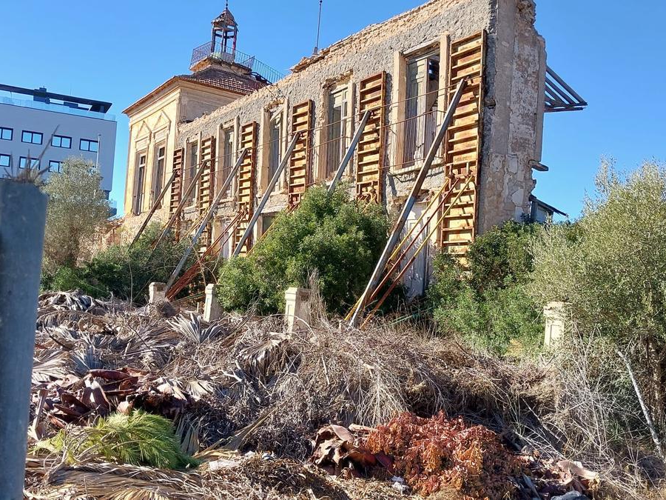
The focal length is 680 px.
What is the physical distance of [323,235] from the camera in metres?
12.6

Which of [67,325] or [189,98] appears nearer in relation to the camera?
[67,325]

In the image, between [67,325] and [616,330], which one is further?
[67,325]

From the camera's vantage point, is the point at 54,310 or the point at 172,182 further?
the point at 172,182

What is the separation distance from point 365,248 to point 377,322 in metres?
2.40

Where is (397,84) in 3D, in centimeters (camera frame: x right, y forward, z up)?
(139, 1469, 360)

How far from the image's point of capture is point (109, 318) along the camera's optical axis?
33.8 ft

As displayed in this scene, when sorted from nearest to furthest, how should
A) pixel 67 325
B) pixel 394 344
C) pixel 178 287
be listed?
pixel 394 344 < pixel 67 325 < pixel 178 287

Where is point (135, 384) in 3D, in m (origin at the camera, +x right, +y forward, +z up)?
(-1.93, 6.54, -1.30)

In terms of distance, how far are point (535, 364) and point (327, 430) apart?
281 centimetres

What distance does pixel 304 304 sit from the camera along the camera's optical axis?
9402 mm

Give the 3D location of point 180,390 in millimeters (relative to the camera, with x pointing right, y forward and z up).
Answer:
(-1474, 6523, -1362)

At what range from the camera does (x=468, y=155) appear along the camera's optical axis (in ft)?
41.3

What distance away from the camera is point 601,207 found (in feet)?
28.4

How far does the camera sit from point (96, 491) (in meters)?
4.28

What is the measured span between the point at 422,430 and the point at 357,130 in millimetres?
9864

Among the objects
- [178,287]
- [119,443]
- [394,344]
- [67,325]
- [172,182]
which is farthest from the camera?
[172,182]

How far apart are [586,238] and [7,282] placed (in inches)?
298

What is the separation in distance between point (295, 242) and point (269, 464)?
26.6 feet

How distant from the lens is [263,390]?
6.90 metres

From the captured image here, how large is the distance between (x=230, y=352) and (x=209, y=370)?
47 cm

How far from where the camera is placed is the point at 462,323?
35.8 ft

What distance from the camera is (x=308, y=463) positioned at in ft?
19.7
